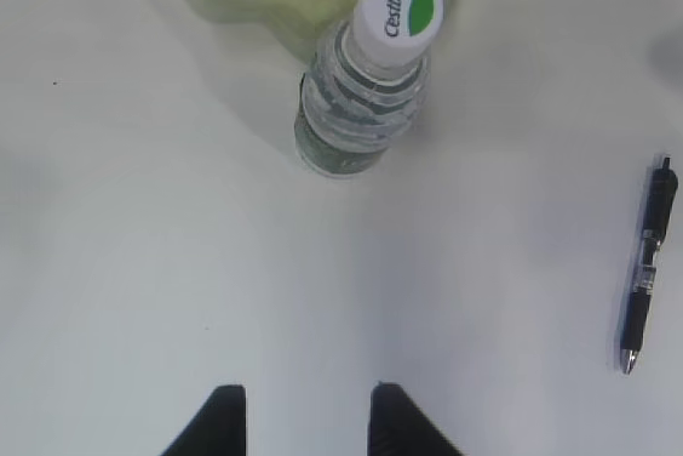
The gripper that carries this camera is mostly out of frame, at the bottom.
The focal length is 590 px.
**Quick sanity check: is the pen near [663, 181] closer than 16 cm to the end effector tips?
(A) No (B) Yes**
A

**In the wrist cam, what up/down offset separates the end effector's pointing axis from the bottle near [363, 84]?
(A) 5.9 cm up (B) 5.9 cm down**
A

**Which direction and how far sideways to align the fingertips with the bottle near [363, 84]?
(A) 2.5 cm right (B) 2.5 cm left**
A

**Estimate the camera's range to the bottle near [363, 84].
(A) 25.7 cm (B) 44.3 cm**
A

